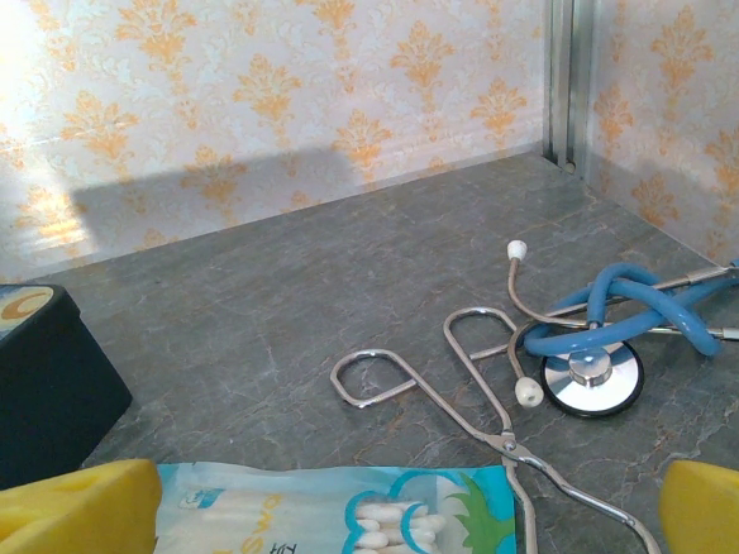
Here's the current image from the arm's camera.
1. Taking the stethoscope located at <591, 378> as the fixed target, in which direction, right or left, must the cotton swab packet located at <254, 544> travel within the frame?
right
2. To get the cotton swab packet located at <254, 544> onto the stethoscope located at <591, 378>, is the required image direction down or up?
up
